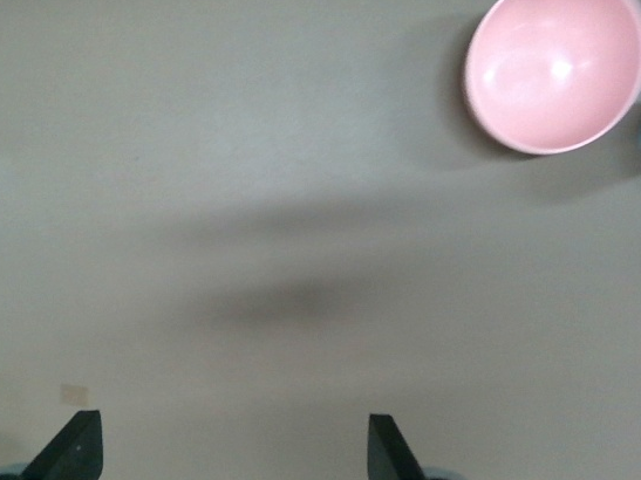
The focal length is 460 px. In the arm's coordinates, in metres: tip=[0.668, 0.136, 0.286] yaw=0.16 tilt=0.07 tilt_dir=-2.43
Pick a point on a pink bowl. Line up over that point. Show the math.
Pink bowl: pixel (553, 56)
Where the gripper would land: (273, 273)
Offset right in the picture ≈ 0.243 m
Offset up in the picture ≈ 0.193 m
Picture right, in the arm's axes = (cos(yaw), sin(yaw)) = (cos(0.16), sin(0.16)) = (0.987, 0.159)
Picture up, in the arm's axes = (-sin(yaw), cos(yaw)) = (-0.159, 0.987)
Move = offset right × picture right + offset up × picture up = 0.243 × (0.987, 0.159) + 0.193 × (-0.159, 0.987) = (0.209, 0.229) m
Target = tip + move = (0.668, 0.136) + (0.209, 0.229) = (0.877, 0.365) m
Distance to move = √(0.209² + 0.229²) = 0.310 m
Lined up before the move (within 0.02 m)? 0.310 ≥ 0.02, so no
